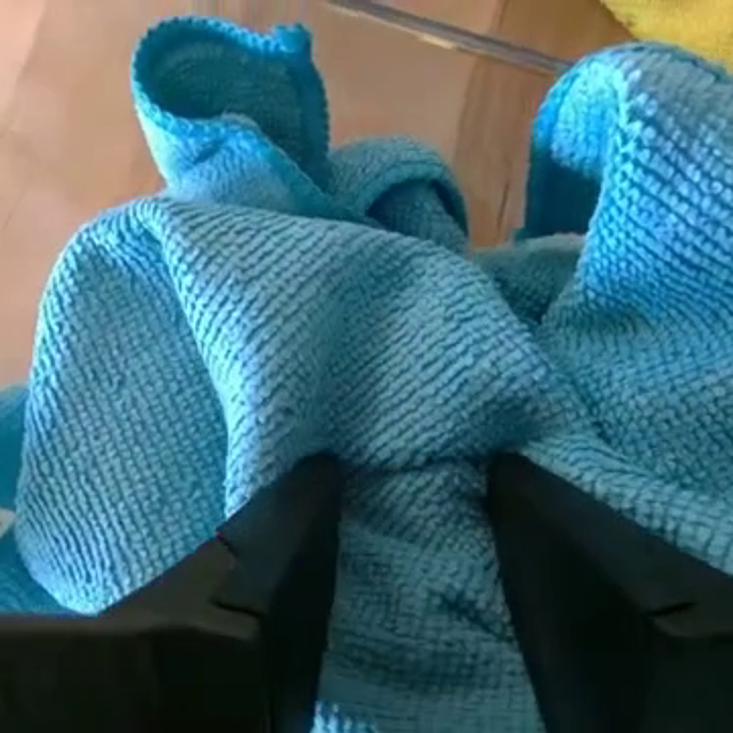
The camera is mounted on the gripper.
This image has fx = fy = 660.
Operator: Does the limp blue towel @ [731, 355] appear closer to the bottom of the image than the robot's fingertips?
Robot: no
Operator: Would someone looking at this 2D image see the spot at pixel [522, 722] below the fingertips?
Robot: yes
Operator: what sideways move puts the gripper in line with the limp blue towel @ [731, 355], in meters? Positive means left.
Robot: -0.043
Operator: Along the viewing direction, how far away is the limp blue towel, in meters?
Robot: 0.094
